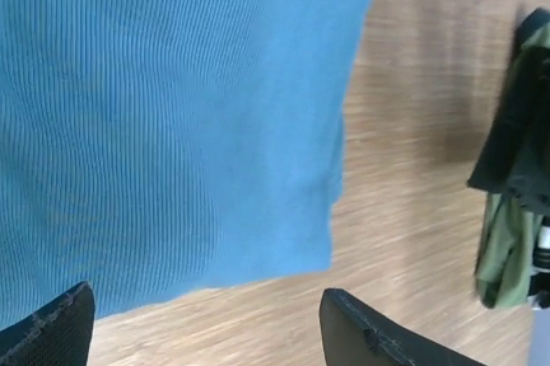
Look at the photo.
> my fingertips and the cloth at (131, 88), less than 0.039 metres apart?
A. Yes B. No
B
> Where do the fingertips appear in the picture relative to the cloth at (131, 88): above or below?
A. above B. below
B
